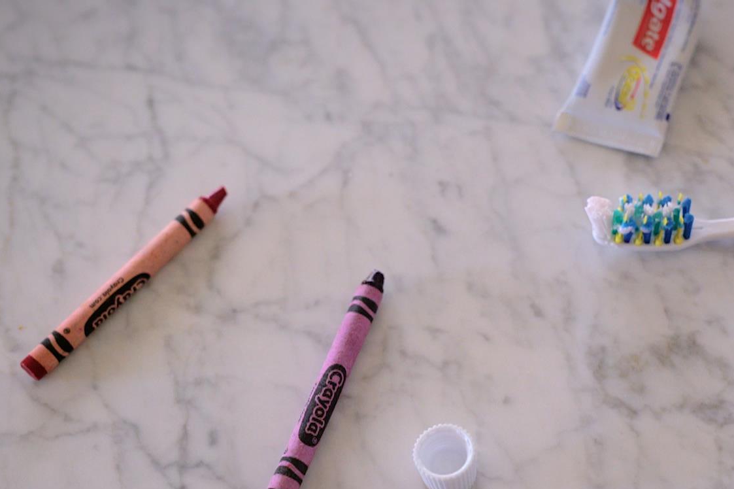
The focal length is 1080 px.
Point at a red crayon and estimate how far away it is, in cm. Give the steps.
Location: (121, 287)
Opposite edges: (27, 372), (223, 189)
Size in the image = √((223 - 27)² + (372 - 189)²) = 268 px
Actual size ≈ 9.9 cm
Depth = focal length · actual size / size in the image = 1080 · 9.9 / 268 = 39.9 cm
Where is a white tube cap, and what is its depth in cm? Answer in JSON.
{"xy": [446, 460], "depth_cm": 36.9}
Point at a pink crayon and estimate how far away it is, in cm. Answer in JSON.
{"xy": [326, 393], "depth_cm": 37.3}
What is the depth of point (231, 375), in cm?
38.8
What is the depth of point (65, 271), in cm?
41.0
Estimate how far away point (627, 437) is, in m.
0.38
